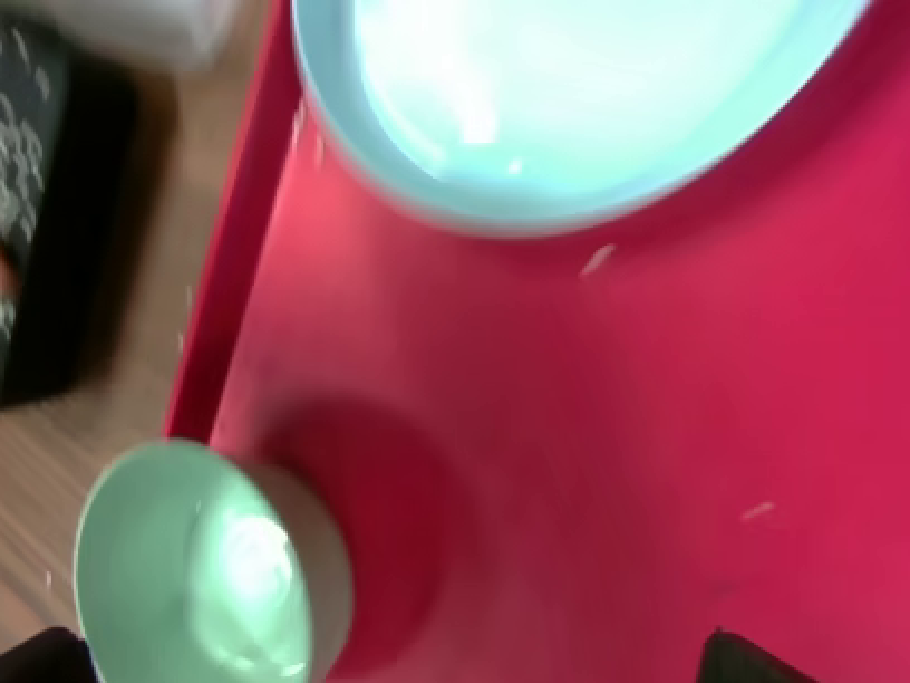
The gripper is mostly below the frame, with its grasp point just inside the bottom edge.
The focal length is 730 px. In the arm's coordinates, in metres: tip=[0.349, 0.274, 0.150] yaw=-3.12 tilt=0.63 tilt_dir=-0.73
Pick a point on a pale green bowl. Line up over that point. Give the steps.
Pale green bowl: pixel (210, 556)
Where the gripper would land: (617, 504)
Error right in the image ≈ -0.173 m
Error up in the image ≈ -0.037 m
Image right, in the arm's axes = (cos(yaw), sin(yaw)) = (cos(-3.12), sin(-3.12)) = (-1.000, -0.022)
Image up, in the arm's axes = (-sin(yaw), cos(yaw)) = (0.022, -1.000)
Move = error right × image right + error up × image up = -0.173 × (-1.000, -0.022) + (-0.037) × (0.022, -1.000) = (0.172, 0.041) m
Target = tip + move = (0.349, 0.274) + (0.172, 0.041) = (0.521, 0.315) m
Distance to move = √(0.172² + 0.041²) = 0.177 m
Lined up to begin with (within 0.02 m)? 0.177 ≥ 0.02, so no
